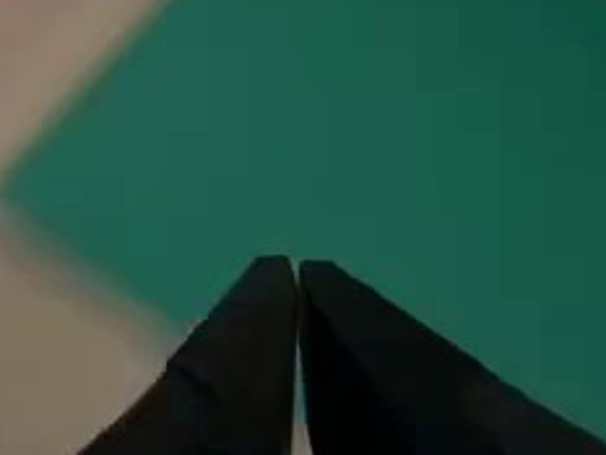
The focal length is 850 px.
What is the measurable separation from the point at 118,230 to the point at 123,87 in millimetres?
45

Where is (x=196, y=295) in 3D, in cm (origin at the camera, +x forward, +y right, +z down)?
(22.4, -2.9, 1.8)

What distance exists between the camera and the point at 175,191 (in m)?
0.234

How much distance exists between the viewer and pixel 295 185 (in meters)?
0.239

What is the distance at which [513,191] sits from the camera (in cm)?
24.8

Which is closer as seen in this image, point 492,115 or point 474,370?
point 474,370

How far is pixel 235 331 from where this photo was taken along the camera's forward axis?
0.081 metres

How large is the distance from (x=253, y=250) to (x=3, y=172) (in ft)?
0.243

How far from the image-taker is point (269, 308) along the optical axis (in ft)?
0.288

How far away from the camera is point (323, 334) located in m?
0.088

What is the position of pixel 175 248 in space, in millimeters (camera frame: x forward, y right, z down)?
(228, -35, 5)

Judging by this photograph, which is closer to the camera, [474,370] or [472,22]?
[474,370]

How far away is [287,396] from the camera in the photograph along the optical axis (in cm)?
7.1

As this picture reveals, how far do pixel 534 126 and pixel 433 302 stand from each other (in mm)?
65

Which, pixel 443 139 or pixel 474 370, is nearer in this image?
pixel 474 370

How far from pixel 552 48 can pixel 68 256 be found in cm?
16.0

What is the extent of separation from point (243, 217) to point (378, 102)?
0.181 feet

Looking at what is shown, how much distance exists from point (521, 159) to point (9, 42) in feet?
0.513

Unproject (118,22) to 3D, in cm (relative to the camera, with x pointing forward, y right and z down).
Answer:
(25.2, -5.7, -6.3)

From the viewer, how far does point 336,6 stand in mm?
263

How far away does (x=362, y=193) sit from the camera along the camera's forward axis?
9.49 inches
